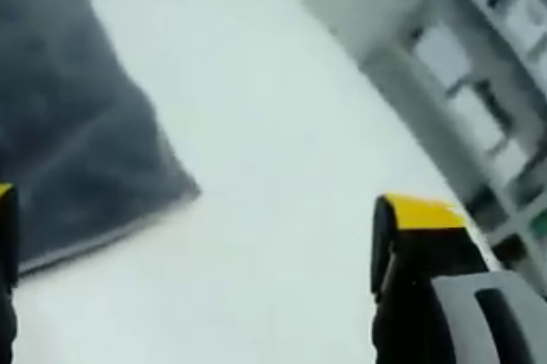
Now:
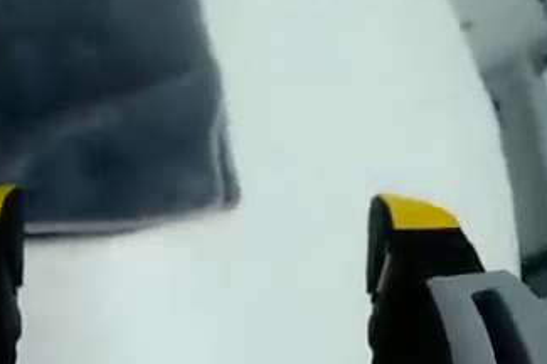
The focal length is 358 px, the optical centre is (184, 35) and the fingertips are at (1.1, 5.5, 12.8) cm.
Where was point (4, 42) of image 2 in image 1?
out of view
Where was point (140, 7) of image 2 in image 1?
[67, 58]
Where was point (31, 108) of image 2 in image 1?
[9, 154]
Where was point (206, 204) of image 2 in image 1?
[177, 199]
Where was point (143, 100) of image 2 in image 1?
[95, 130]
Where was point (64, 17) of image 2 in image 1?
[9, 76]
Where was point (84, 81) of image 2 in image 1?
[42, 125]
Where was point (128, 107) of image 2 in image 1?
[85, 138]
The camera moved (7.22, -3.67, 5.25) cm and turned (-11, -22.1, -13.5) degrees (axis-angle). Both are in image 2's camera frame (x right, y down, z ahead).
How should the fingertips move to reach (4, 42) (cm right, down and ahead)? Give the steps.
Same point in image 1: out of view, so can't triangulate
Estimated depth ≈ 28.1 cm
Right of the camera ≈ -15.6 cm
Down from the camera ≈ 0.7 cm
Offset = (right, down, depth) - fingertips = (-15.6, 0.7, 28.1) - (1.1, 5.5, 12.8) = (-16.7, -4.8, 15.3) cm
Between the fingers? no
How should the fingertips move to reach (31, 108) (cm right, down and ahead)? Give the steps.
Same point in image 1: (9, 154)
Lens distortion: too large to triangulate
Estimated depth ≈ 26.5 cm
Right of the camera ≈ -12.4 cm
Down from the camera ≈ 5.9 cm
Offset = (right, down, depth) - fingertips = (-12.4, 5.9, 26.5) - (1.1, 5.5, 12.8) = (-13.5, 0.4, 13.7) cm
Between the fingers? no
